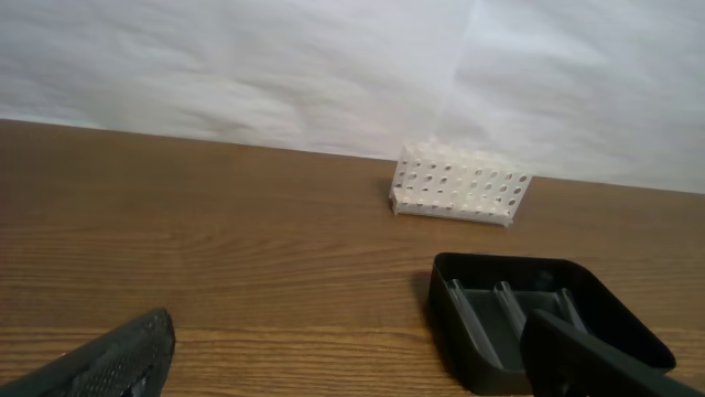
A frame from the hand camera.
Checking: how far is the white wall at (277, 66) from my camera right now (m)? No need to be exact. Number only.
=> 0.56
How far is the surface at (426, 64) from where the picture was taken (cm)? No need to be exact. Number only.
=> 59
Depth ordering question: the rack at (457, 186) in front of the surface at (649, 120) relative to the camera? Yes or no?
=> yes
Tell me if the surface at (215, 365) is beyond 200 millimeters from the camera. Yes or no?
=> yes
